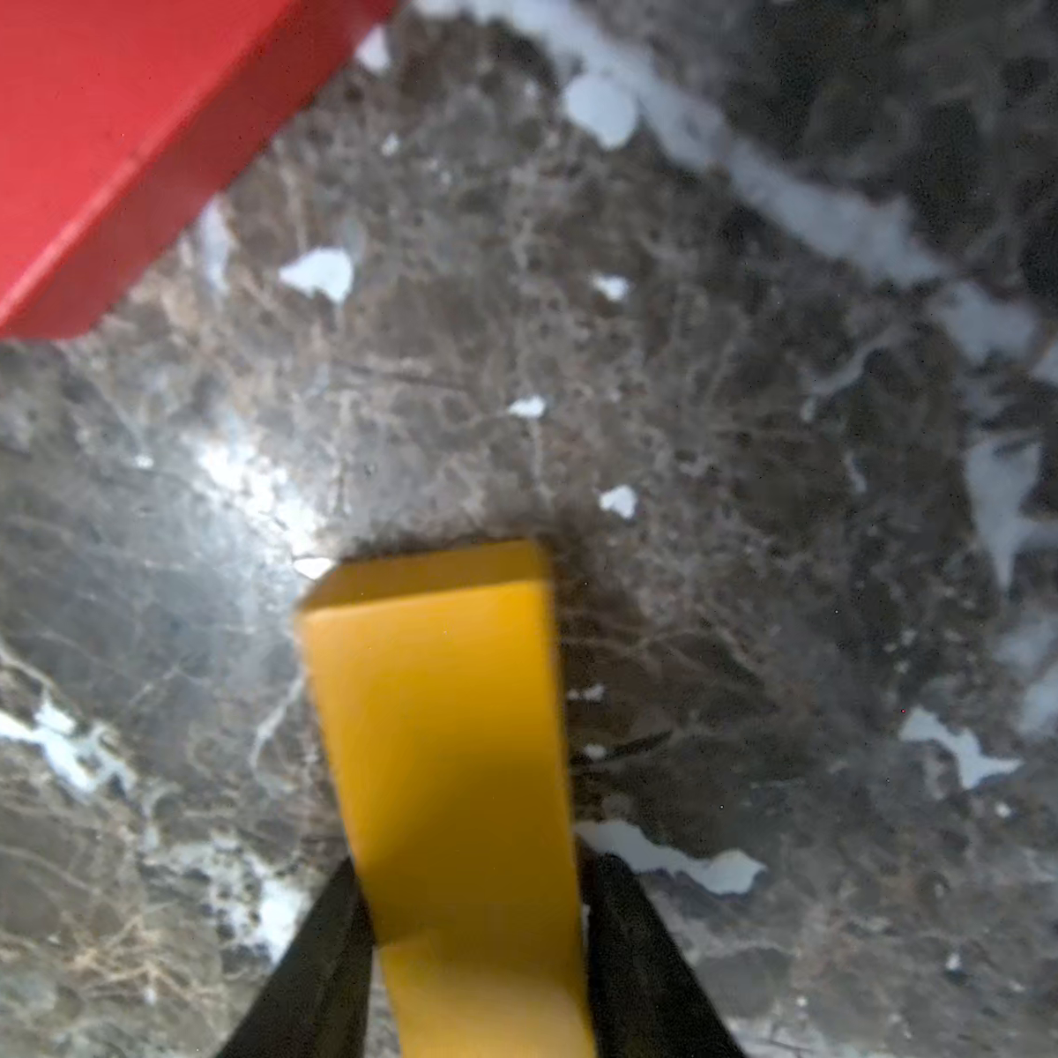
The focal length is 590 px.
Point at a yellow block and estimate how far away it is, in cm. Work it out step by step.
Pixel: (428, 633)
Edges: (343, 819), (569, 798)
Apparent span = sqrt((569 - 343)^2 + (819 - 798)^2) = 227 px
Real span: about 2.9 cm
Distance = focal length * real span / apparent span = 590 * 2.9 / 227 = 7.5 cm
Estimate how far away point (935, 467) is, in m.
0.073
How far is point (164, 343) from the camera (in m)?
0.074
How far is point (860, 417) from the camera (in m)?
0.072
